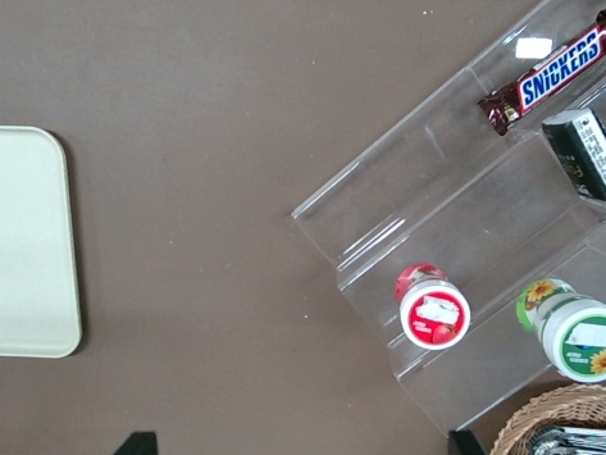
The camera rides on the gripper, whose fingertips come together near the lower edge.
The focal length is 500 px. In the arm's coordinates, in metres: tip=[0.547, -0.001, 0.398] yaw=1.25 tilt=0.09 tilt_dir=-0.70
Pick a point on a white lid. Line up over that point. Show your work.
White lid: pixel (434, 312)
Spot straight below the gripper: (341, 235)
Offset right in the picture ~ 0.077 m
Offset up in the picture ~ -0.036 m
Picture right, in the arm's axes = (cos(yaw), sin(yaw)) = (cos(1.25), sin(1.25)) = (0.315, 0.949)
Picture up, in the arm's axes = (-sin(yaw), cos(yaw)) = (-0.949, 0.315)
Move = offset right * picture right + offset up * picture up = 0.077 * (0.315, 0.949) + (-0.036) * (-0.949, 0.315) = (0.058, 0.062) m
Goal = tip + move = (0.547, -0.001) + (0.058, 0.062) = (0.605, 0.061) m
Distance to move = sqrt(0.058**2 + 0.062**2) = 0.085 m
Lined up before the move (within 0.02 m)? 0.085 >= 0.02, so no
